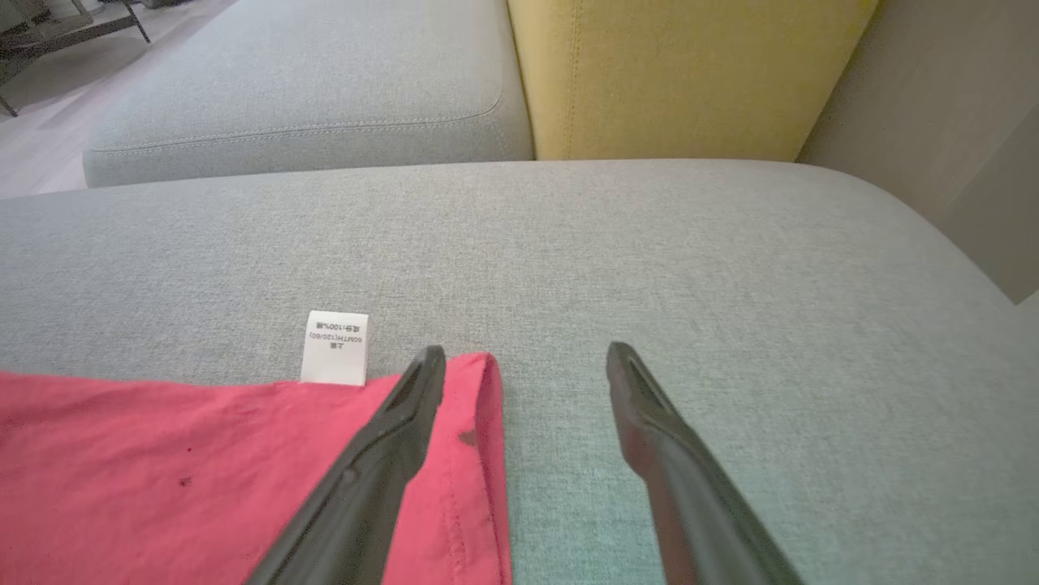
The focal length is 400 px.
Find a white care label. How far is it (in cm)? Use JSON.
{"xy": [334, 347], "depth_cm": 18.7}
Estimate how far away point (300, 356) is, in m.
0.193
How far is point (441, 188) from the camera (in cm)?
29.7
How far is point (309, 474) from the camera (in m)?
0.146
